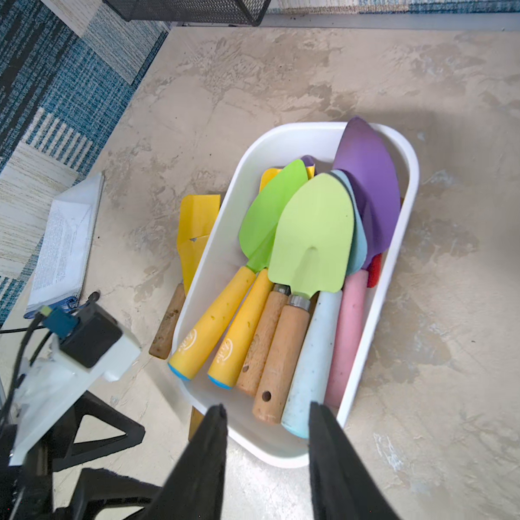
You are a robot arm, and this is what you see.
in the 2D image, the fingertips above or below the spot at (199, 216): Below.
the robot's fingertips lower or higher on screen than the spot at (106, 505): Higher.
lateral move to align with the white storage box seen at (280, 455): Right by 0.009 m.
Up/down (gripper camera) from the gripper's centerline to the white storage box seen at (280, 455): Down.
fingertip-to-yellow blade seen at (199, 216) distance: 0.303 m.
